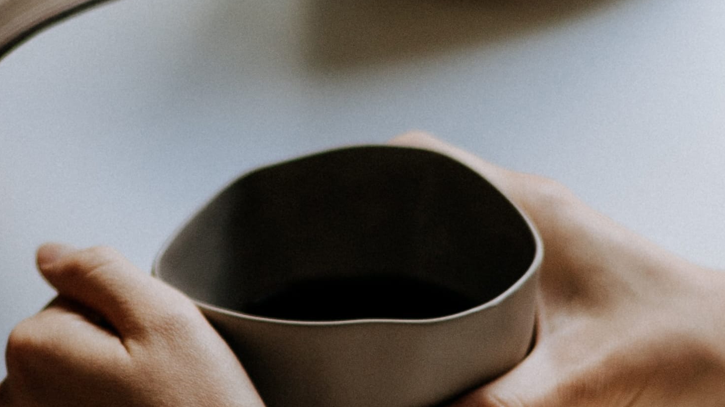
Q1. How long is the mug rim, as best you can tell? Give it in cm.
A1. 10.1 centimetres

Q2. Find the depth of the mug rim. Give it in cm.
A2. 55.9 centimetres

